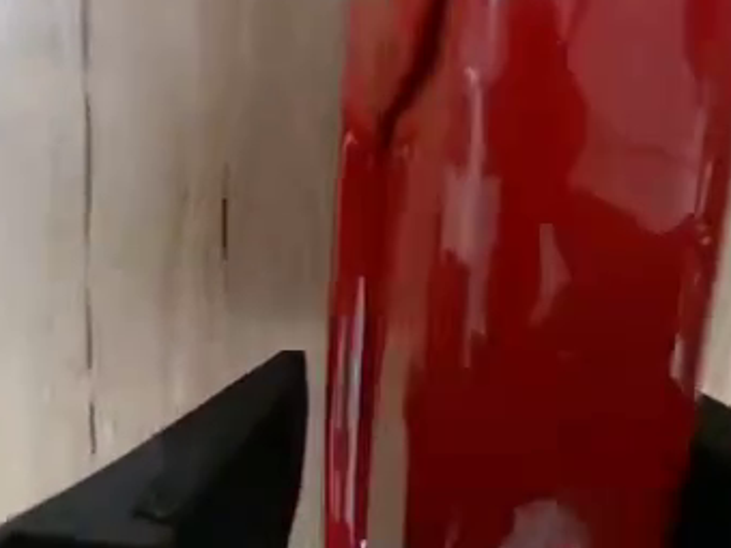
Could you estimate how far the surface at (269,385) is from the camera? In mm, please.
91 millimetres

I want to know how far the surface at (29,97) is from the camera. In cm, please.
10.6 centimetres

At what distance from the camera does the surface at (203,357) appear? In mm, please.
124 millimetres

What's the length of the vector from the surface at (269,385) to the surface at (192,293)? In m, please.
0.036 metres

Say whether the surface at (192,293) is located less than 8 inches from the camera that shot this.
yes

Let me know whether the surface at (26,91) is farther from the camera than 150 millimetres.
no

